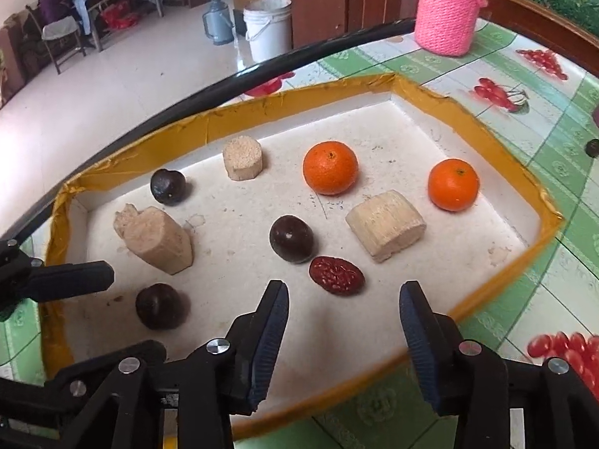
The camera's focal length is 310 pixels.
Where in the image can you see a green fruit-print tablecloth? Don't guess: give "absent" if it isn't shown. <569, 275>
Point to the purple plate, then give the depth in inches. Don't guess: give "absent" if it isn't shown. absent
